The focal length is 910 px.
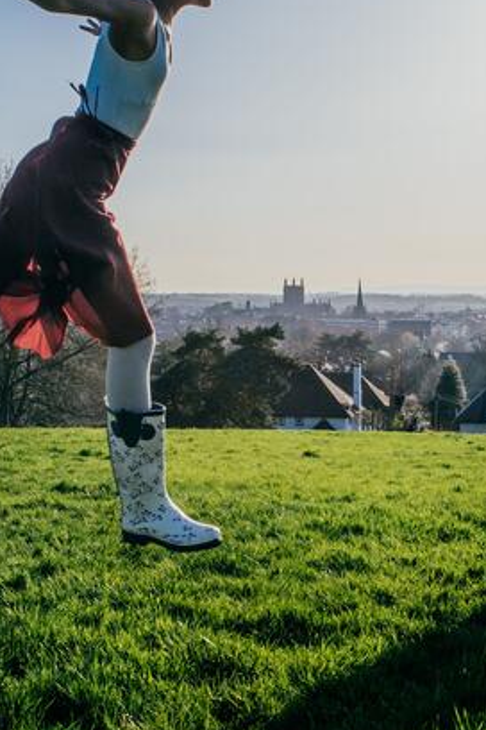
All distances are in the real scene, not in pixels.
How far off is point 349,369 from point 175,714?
251 feet

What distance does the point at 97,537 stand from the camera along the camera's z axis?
6.20 m

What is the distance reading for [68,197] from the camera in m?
3.62

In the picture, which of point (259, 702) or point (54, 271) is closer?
point (259, 702)

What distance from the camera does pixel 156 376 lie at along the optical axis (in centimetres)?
4084

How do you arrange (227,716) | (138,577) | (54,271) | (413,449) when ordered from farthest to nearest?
(413,449) → (138,577) → (54,271) → (227,716)

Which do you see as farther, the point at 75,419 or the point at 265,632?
the point at 75,419

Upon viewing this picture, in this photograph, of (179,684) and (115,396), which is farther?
(115,396)

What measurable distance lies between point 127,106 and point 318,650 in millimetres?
2289

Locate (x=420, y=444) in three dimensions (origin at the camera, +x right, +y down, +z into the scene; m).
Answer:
(3.43, 1.52, 17.50)

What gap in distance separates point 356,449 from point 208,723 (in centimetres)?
1285

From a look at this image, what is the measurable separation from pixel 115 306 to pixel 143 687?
1465 millimetres

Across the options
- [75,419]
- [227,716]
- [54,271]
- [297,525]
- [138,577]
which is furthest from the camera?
[75,419]

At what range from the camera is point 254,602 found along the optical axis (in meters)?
4.30

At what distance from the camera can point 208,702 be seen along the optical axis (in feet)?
10.00

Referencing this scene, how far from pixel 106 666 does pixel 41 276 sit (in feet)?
5.01

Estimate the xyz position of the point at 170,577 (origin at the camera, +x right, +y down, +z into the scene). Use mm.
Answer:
(-371, 1093, 4829)

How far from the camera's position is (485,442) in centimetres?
1829

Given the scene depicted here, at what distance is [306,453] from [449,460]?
97.1 inches

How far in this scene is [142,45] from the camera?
11.6ft

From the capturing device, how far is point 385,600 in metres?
4.43

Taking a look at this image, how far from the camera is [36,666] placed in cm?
343

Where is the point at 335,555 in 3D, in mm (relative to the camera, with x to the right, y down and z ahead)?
(550, 1126, 5475)
